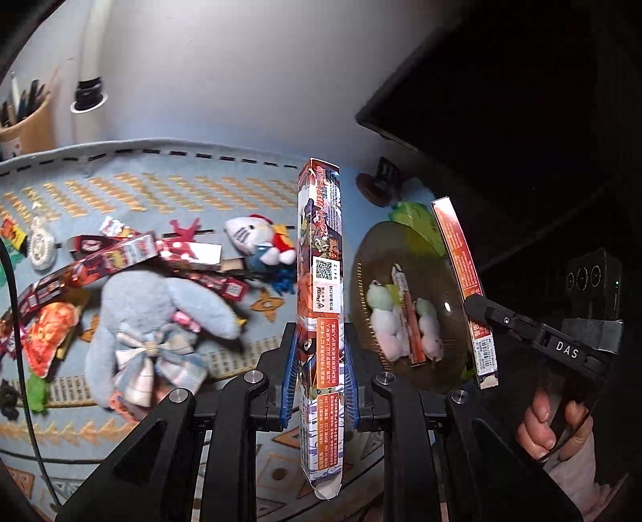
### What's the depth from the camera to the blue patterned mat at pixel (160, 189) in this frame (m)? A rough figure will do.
0.26 metres.

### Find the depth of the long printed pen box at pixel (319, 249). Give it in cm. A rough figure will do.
11 centimetres.

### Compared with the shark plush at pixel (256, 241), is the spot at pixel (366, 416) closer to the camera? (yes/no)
Yes.

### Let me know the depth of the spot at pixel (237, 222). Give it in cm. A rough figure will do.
27 centimetres.

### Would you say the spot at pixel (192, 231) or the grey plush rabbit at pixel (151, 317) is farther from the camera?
The spot at pixel (192, 231).

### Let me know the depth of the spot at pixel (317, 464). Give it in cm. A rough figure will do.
8 centimetres.

